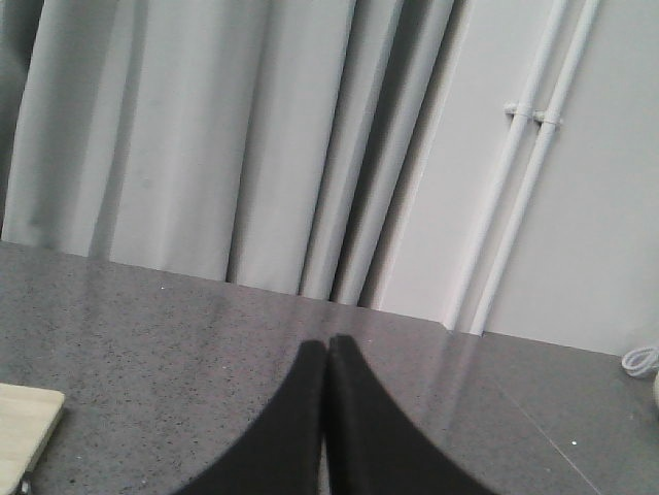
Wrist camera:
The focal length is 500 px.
Comparing the surface at (538, 262) with the surface at (208, 178), the object at greater depth is the surface at (538, 262).
Comparing the surface at (514, 105) with the surface at (296, 383), the object at greater depth is the surface at (514, 105).
Comparing the surface at (49, 122) with the surface at (512, 208), the object at greater depth is the surface at (512, 208).
The surface at (512, 208) lies at a distance from the surface at (379, 86) of about twenty-eight centimetres.
Measured from the camera, the surface at (379, 86) is seventy centimetres away.
Straight-line distance, the surface at (538, 262) to the surface at (514, 105): twenty-six centimetres.
Taking depth into account, the surface at (296, 383) and the surface at (49, 122) are sixty-eight centimetres apart.
